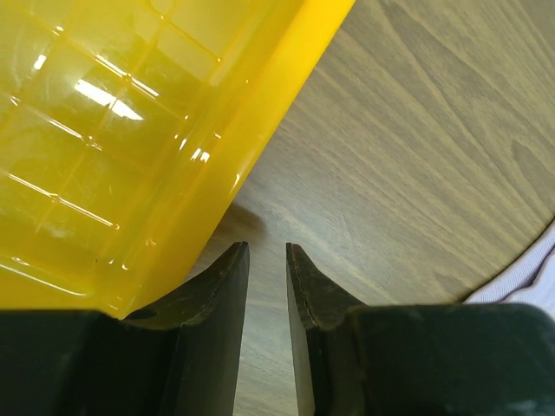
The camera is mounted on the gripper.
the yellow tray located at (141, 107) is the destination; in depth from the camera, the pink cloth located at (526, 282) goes closer
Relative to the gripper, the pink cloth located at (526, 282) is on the right.
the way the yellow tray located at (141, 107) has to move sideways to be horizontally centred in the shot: right.
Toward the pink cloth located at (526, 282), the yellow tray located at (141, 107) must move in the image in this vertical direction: down.
